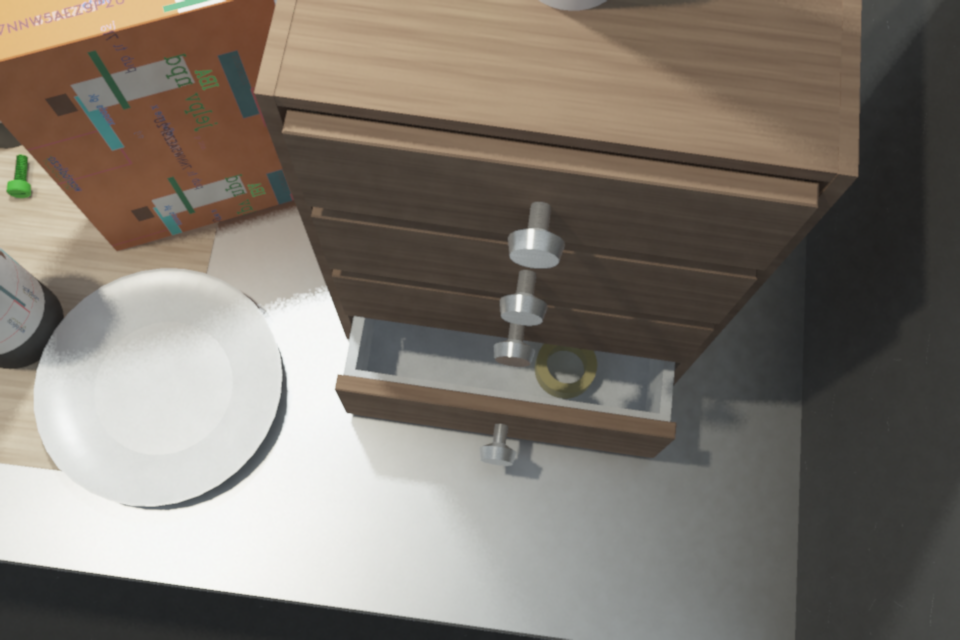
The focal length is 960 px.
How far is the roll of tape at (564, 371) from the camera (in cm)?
73.6
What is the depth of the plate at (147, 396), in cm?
72.8
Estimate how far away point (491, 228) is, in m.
0.51
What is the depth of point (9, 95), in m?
0.58
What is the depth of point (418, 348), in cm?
77.5
